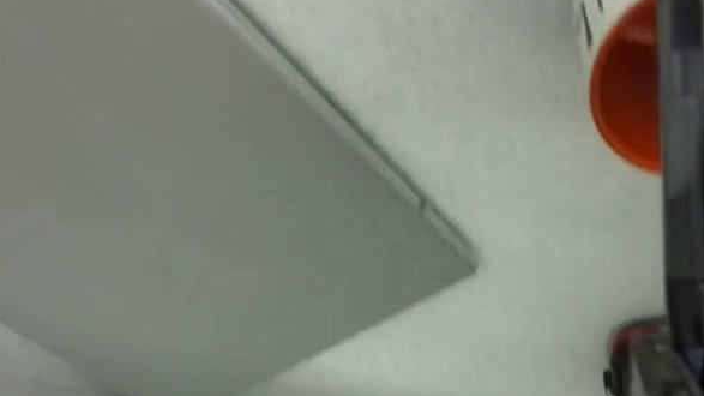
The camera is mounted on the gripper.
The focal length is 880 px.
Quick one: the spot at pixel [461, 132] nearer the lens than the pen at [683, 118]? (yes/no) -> No.
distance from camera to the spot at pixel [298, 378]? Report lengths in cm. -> 54.9cm, roughly.
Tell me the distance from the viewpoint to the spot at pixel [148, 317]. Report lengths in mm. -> 501mm from the camera.
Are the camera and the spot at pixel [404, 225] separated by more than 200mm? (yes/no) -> Yes.
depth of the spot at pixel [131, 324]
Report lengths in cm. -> 50.4cm or so.
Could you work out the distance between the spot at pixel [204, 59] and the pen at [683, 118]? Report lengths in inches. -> roughly 11.0in
